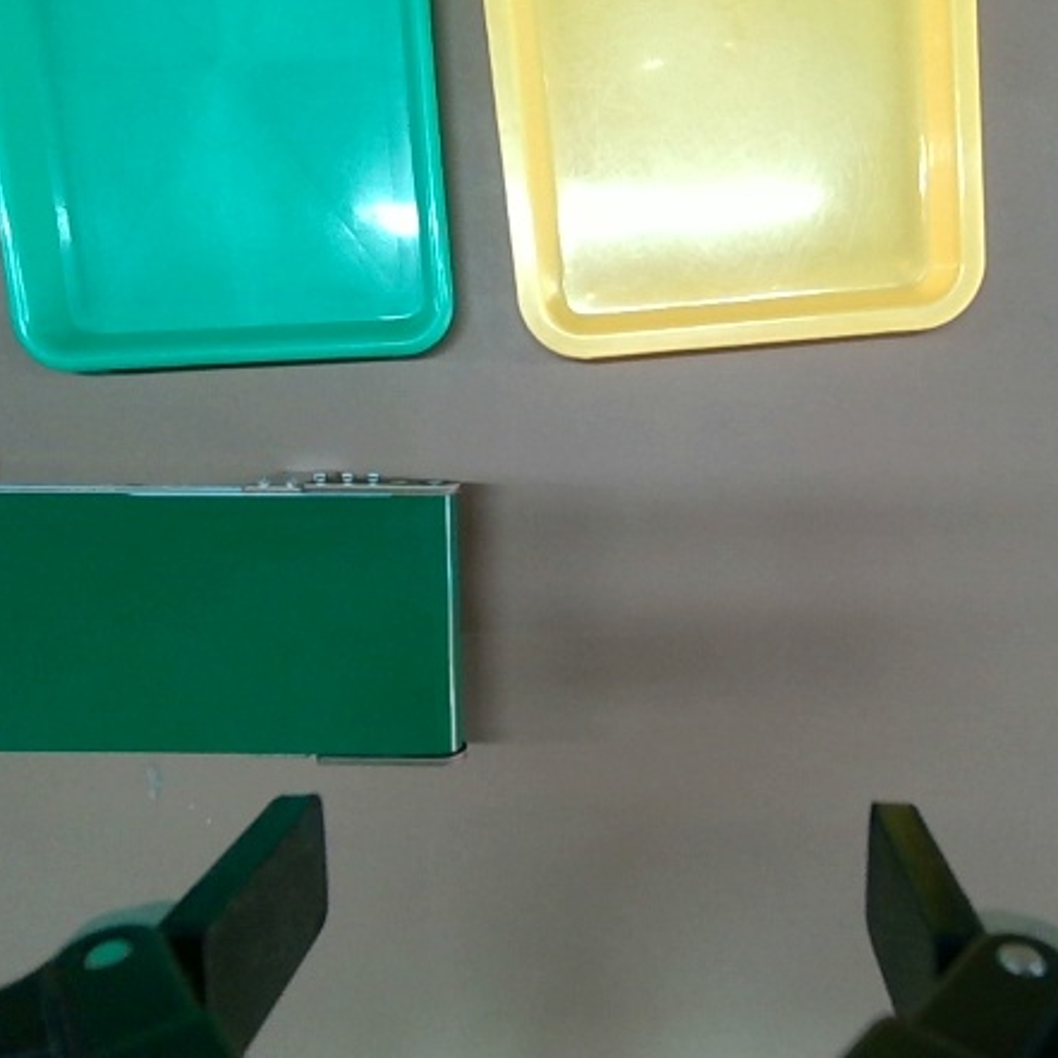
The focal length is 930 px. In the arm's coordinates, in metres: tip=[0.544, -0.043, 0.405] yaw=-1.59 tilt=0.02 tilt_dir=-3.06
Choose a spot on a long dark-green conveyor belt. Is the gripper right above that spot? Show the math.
Long dark-green conveyor belt: at (171, 618)
Going straight down, the gripper lands at: (641, 498)
Offset right in the image: about -0.259 m
Offset up in the image: about -0.055 m
Image right, in the arm's axes = (cos(yaw), sin(yaw)) = (cos(-1.59), sin(-1.59)) = (-0.019, -1.000)
Image up, in the arm's axes = (-sin(yaw), cos(yaw)) = (1.000, -0.019)
Move = offset right * image right + offset up * image up = -0.259 * (-0.019, -1.000) + (-0.055) * (1.000, -0.019) = (-0.050, 0.260) m
Target = tip + move = (0.544, -0.043) + (-0.050, 0.260) = (0.494, 0.217) m
Length of the move = sqrt((-0.050)^2 + 0.260^2) = 0.265 m
Lined up (within 0.02 m)? 0.265 >= 0.02, so no
